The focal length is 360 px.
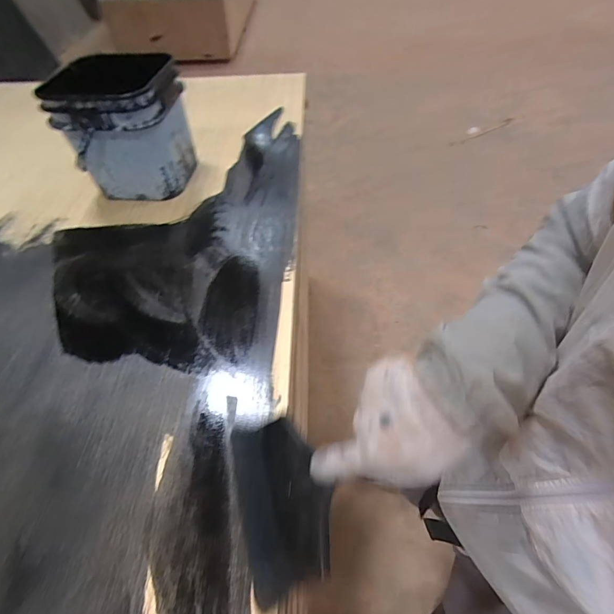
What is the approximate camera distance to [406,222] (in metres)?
2.15

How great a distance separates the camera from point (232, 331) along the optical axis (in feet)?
1.77

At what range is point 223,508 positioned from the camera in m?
0.39

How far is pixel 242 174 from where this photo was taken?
0.79 m

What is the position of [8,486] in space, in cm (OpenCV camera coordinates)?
(-33.7, 20.4, 42.1)

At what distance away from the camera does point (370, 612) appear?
103.7 centimetres

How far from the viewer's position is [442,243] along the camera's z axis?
78.90 inches

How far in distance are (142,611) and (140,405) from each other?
8.42 inches

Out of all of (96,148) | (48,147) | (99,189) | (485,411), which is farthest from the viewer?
(48,147)

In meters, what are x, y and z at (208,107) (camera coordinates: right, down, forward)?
(-0.245, -0.501, 0.922)

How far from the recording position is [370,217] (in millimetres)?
2184

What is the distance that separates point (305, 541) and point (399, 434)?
155 millimetres

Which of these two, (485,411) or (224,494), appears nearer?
(485,411)

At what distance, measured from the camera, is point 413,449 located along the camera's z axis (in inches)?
11.41

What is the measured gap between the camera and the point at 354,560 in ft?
3.60

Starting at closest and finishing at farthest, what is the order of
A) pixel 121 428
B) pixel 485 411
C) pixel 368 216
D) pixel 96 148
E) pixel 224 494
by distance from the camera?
pixel 485 411, pixel 224 494, pixel 121 428, pixel 96 148, pixel 368 216

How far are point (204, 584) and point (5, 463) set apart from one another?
0.28 m

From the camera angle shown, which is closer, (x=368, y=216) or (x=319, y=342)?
(x=319, y=342)

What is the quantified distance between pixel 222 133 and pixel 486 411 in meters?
0.88

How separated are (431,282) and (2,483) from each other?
1.73 meters

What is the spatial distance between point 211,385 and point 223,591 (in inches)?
8.59

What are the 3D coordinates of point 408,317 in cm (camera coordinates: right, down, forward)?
(46.6, 4.8, 165.4)

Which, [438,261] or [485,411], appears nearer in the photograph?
[485,411]
